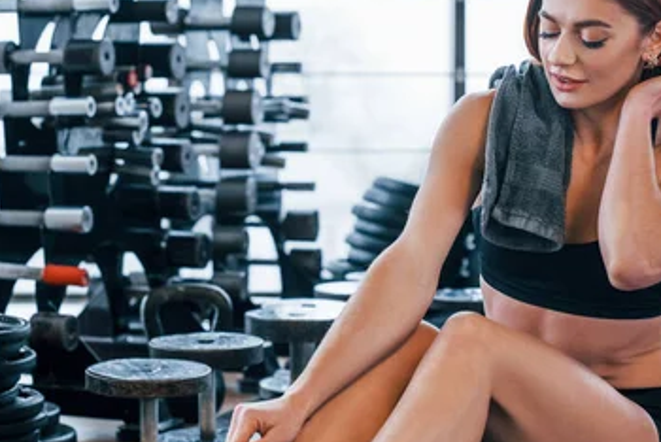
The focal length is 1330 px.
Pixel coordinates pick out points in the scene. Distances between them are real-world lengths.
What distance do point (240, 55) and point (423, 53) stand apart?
174 cm

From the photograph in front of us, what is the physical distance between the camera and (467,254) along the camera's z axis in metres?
4.57

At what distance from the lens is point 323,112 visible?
5.39m

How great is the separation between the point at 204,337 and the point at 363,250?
5.52 feet

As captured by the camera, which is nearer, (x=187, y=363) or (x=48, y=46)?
(x=187, y=363)

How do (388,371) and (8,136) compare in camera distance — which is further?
(8,136)

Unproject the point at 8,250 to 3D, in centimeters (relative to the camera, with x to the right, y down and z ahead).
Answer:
(-78, 7, 323)

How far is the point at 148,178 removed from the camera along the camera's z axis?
3.39m

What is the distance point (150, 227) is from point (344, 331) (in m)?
1.74

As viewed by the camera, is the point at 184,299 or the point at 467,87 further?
the point at 467,87

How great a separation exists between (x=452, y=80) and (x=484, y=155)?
3.42m

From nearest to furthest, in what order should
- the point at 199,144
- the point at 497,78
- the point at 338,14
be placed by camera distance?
1. the point at 497,78
2. the point at 199,144
3. the point at 338,14

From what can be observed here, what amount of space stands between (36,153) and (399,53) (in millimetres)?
2352

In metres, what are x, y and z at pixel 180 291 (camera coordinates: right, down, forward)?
(-0.36, 0.17, 3.24)

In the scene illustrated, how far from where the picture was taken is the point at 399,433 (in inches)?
64.4

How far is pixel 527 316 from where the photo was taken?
1.96 meters

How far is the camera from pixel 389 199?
447 centimetres

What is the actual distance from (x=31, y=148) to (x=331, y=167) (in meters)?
2.29

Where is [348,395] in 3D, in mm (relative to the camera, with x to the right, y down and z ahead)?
(24, 233, 1772)

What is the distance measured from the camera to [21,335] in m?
2.51

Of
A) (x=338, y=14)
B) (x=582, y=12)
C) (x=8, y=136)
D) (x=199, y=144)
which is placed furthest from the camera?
(x=338, y=14)

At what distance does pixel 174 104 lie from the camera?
3686mm

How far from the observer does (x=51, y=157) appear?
313cm
